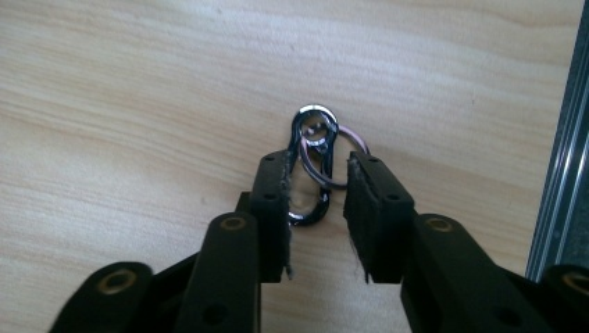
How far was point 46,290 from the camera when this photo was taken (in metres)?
0.12

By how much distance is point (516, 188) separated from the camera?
13.0 centimetres

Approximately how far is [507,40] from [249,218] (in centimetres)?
13.6

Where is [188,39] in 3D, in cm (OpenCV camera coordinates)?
(-4.2, -5.2, 12.1)

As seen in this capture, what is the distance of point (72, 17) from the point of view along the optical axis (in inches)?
4.66

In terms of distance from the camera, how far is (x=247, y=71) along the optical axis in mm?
123

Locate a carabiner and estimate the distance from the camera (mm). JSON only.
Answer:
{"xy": [313, 167], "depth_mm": 122}

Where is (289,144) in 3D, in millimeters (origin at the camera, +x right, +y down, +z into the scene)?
(-1, -9, 123)

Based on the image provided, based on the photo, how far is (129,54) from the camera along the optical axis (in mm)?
120

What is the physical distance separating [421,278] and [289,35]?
0.10 metres

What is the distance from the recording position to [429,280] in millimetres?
62

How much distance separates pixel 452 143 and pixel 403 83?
0.108 feet

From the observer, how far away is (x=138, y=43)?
0.393 ft

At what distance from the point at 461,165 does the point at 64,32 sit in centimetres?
17.1

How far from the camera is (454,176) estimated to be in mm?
128
